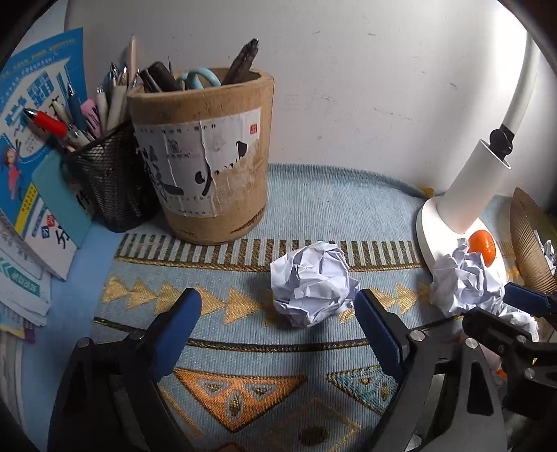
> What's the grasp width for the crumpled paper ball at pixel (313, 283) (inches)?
Around 2.0 inches, I'd say.
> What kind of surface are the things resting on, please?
A patterned desk or tabletop.
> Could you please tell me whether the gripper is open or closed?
It is open.
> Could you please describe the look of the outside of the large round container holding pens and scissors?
It has a wood-like brown band at the top and bottom, with a pale middle section bearing dark markings.
